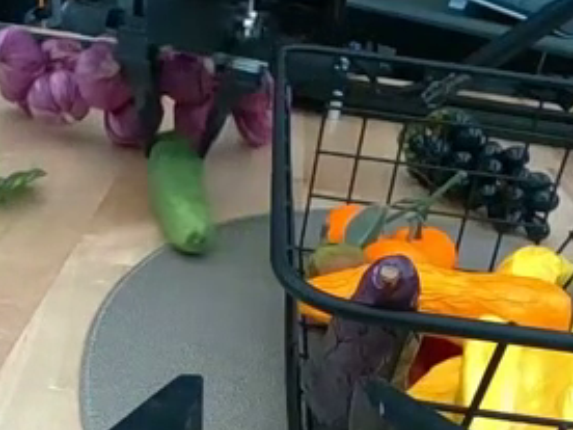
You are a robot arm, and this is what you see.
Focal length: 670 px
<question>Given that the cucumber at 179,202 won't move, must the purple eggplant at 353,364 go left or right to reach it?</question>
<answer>Left.</answer>
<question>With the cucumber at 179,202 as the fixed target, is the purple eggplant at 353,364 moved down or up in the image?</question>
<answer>Up.</answer>
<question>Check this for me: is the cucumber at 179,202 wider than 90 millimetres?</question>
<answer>No.</answer>
